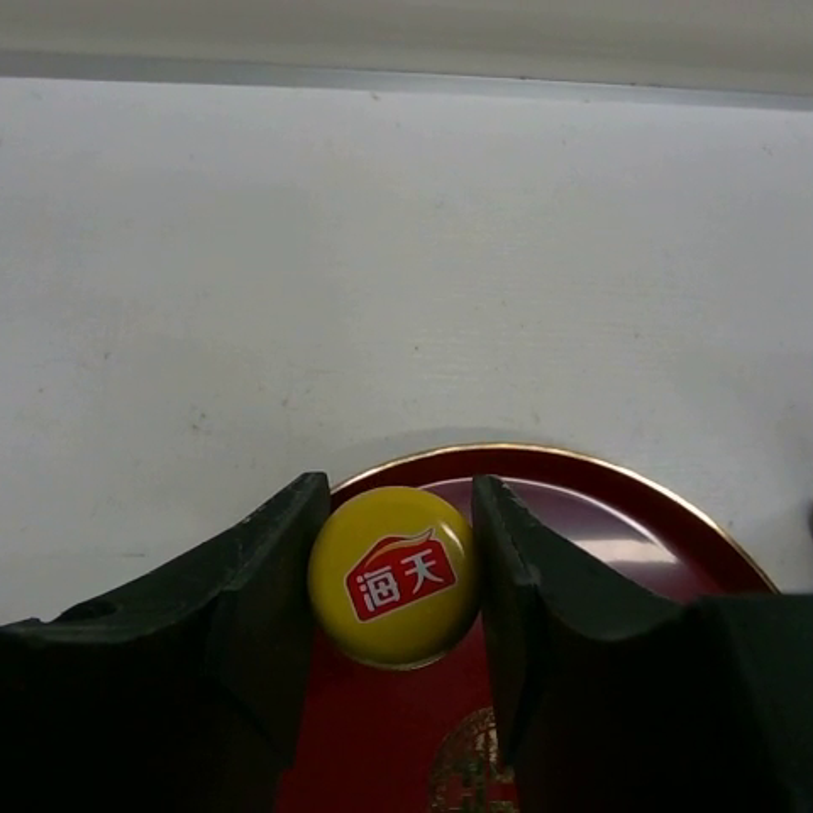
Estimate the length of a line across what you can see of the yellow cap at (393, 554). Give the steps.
Actual size: about 3.1 cm
Edge pixels: (393, 488), (393, 668)
Size in pixels = 668 - 488 = 180 px
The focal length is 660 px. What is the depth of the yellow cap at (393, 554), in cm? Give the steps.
Depth = focal length * actual size / size in pixels = 660 * 3.1 / 180 = 11.4 cm
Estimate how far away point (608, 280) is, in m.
0.373
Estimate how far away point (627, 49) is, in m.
0.405
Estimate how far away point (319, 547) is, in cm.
11.9
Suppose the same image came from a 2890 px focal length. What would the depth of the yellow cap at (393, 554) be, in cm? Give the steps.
Depth = focal length * actual size / size in pixels = 2890 * 3.1 / 180 = 49.8 cm
